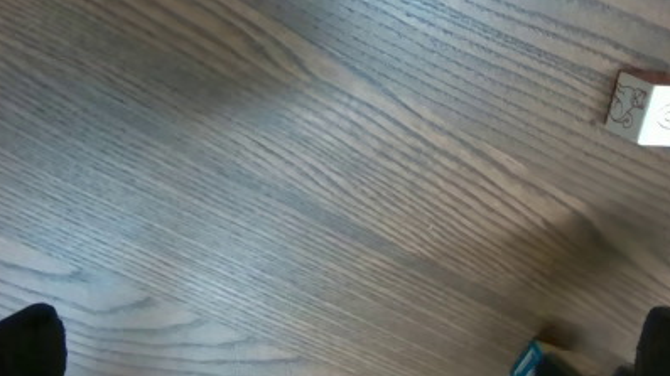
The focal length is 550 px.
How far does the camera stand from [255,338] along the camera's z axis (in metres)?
0.322

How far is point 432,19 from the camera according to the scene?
0.835ft

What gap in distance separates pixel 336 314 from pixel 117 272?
0.122 m

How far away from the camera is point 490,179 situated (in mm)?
297

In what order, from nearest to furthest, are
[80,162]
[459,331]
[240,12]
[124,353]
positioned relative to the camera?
[240,12]
[80,162]
[124,353]
[459,331]

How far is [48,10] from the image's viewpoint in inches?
9.13

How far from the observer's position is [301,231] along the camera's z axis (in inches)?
11.63

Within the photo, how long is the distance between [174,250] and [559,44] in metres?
0.223

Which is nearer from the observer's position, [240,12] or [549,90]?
[240,12]

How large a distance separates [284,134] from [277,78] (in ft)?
0.093

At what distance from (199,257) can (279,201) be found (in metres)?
0.052

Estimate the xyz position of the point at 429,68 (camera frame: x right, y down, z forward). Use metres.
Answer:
(0.046, -0.059, 0.265)

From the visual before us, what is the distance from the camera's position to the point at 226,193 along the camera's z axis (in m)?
0.280

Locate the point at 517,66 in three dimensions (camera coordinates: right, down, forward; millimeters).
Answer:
(92, -61, 270)

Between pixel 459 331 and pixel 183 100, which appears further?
pixel 459 331

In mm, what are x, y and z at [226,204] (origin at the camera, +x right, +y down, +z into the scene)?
(-55, 8, 283)

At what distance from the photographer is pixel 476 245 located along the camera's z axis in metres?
0.314

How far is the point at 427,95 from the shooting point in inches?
10.67

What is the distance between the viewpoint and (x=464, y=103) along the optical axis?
0.275 meters

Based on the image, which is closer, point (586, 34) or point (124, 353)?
point (586, 34)

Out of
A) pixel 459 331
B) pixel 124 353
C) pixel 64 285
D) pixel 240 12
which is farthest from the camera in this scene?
pixel 459 331

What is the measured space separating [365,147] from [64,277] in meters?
0.169

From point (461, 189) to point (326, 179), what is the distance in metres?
0.074
